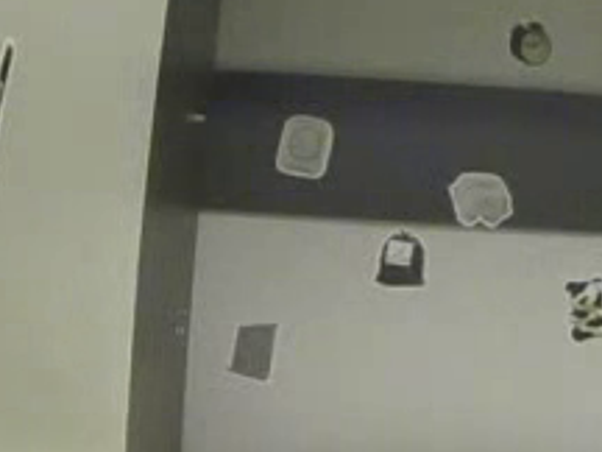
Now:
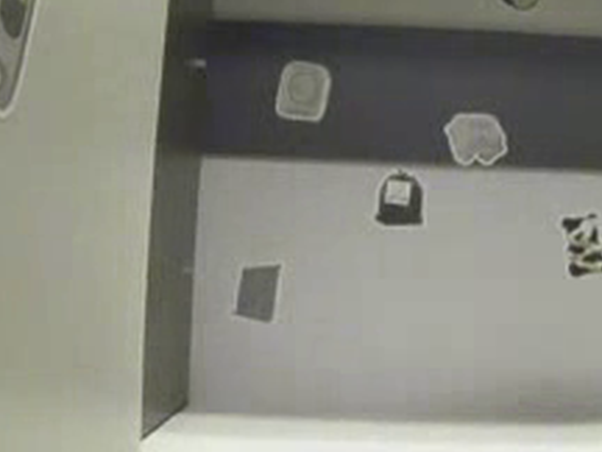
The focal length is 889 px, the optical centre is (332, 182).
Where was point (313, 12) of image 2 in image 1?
[318, 64]
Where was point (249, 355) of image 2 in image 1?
[244, 416]
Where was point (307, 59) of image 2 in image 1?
[310, 114]
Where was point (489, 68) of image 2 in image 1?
[497, 125]
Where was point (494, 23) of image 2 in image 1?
[504, 79]
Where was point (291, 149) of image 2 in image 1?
[290, 205]
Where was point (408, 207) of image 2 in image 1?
[409, 268]
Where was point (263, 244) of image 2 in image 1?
[260, 302]
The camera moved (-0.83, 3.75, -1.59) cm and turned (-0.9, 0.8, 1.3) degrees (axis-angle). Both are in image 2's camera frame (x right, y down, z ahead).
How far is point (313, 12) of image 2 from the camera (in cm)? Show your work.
Match in image 1: (318, 64)
Lens distortion: too large to triangulate
Depth by eye: about 68.1 cm
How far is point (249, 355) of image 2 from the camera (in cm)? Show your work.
Match in image 1: (244, 416)
Lens distortion: too large to triangulate
Depth by eye: about 67.2 cm
